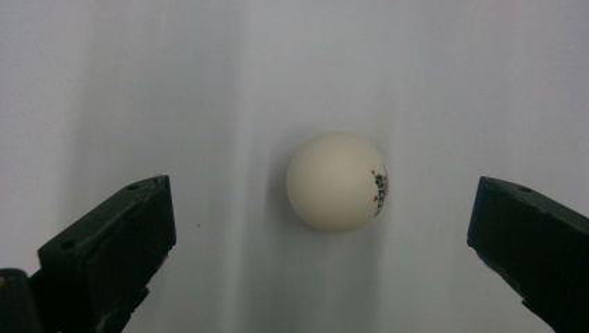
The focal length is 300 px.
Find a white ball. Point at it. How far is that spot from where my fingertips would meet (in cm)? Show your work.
Where the fingertips would meet: at (320, 186), depth ≈ 11.4 cm
White ball: at (336, 174), depth ≈ 10.6 cm
Ahead = object depth − fingertip depth = 10.6 − 11.4 = -0.8 cm
Right of the fingertips ≈ 0.5 cm
Down from the fingertips ≈ -0.5 cm
Distance = √(ahead² + right² + down²) = √((-0.8)² + 0.5² + (-0.5)²) = 1.1 cm
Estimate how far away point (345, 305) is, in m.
0.142
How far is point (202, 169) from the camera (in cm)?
14.7
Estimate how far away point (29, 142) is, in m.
0.150
